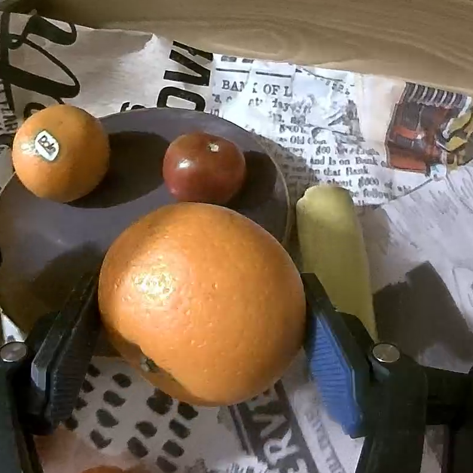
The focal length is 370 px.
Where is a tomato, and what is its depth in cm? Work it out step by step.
Position in the image: (205, 167)
Endpoints: (162, 163), (245, 171)
Apparent size = √((245 - 162)² + (171 - 163)²) = 83 px
Actual size ≈ 4.9 cm
Depth = focal length × actual size / apparent size = 370 × 4.9 / 83 = 21.8 cm
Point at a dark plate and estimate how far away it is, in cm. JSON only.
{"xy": [49, 243], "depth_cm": 22.5}
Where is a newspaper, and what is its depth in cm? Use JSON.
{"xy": [470, 197], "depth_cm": 22.9}
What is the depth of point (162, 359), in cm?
8.3
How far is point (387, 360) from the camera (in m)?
0.07
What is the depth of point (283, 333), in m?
0.09
